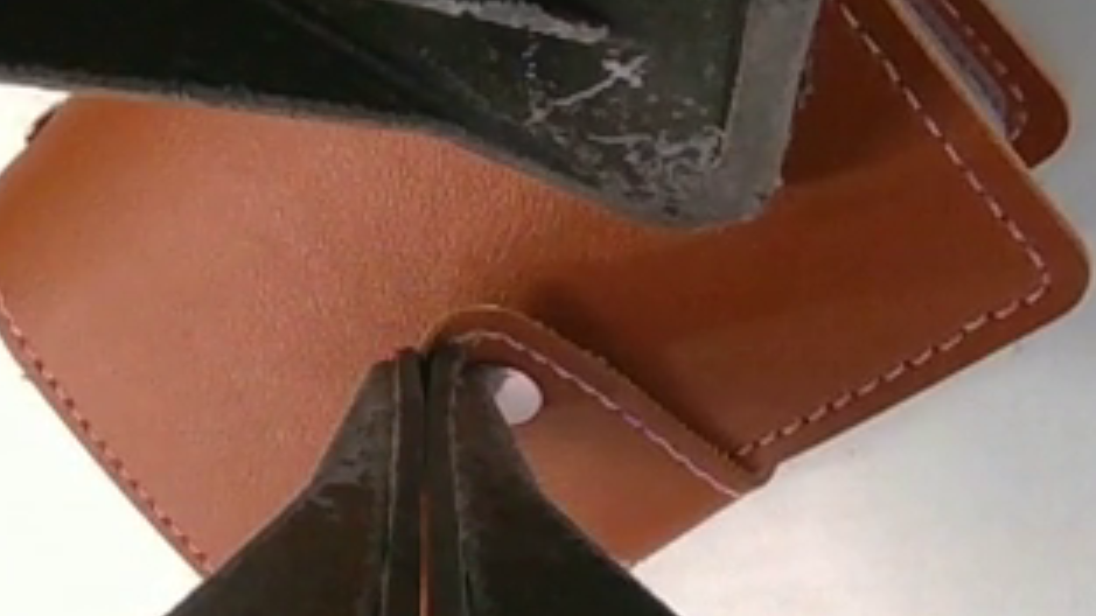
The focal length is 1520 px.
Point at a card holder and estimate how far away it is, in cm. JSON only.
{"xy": [257, 274], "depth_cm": 15.8}
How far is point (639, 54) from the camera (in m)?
0.102
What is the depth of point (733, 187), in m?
0.118
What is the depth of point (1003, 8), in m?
0.145
